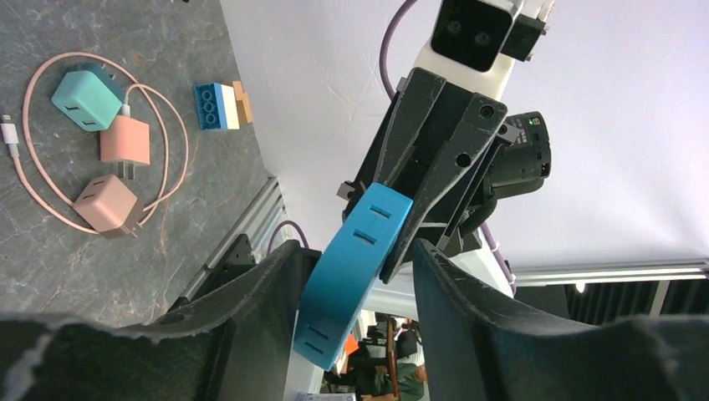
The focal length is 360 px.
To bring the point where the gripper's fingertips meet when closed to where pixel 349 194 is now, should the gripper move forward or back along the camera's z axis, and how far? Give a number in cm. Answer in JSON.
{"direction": "forward", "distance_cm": 9.1}

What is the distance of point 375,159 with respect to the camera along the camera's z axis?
22.6cm

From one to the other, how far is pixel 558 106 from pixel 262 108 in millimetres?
553

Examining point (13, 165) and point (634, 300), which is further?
point (634, 300)

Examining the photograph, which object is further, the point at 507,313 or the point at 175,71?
the point at 175,71

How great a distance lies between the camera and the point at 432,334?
0.10 metres

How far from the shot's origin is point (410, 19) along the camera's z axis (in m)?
0.61

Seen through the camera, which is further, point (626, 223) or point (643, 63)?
point (626, 223)

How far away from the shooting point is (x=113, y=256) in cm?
34.6

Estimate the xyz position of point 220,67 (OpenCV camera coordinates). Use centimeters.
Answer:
(-22.8, -21.9, 58.4)

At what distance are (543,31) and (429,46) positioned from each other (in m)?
0.07

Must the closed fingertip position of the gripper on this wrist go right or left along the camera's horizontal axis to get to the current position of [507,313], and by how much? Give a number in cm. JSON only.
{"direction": "right", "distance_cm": 3.3}

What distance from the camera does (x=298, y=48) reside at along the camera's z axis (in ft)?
2.14

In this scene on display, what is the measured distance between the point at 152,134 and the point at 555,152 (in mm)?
673

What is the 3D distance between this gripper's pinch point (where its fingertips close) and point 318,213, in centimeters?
67.6

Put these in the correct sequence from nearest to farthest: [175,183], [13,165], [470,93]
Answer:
[470,93]
[13,165]
[175,183]

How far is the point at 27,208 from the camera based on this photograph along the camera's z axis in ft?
0.89

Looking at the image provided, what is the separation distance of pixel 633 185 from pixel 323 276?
81.2 cm

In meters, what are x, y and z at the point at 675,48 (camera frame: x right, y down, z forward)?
(0.514, -0.251, 0.585)

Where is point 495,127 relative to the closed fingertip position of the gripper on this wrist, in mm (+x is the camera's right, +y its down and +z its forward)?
(77, -60, 51)

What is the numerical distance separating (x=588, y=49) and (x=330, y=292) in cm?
68.7

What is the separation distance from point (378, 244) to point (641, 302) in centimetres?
395.1

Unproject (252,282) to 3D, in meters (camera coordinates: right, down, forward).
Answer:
(-0.029, 0.022, 0.097)

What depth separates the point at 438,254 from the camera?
12.2cm

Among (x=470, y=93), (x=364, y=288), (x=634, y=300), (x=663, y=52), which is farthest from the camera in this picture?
(x=634, y=300)

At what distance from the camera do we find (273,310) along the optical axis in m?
0.10

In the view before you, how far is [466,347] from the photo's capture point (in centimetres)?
7.0
